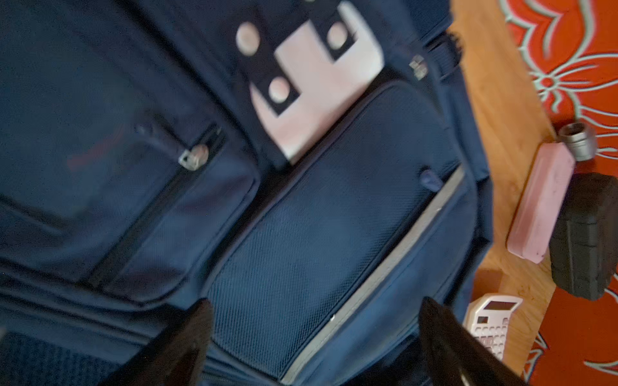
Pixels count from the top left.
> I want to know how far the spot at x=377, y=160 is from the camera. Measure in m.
approximately 0.182 m
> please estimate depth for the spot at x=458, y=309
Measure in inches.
approximately 8.4 in
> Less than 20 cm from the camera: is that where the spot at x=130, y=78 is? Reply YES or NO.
YES
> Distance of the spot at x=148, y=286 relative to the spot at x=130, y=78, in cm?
approximately 11.4 cm
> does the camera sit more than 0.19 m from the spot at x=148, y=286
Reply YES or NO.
NO
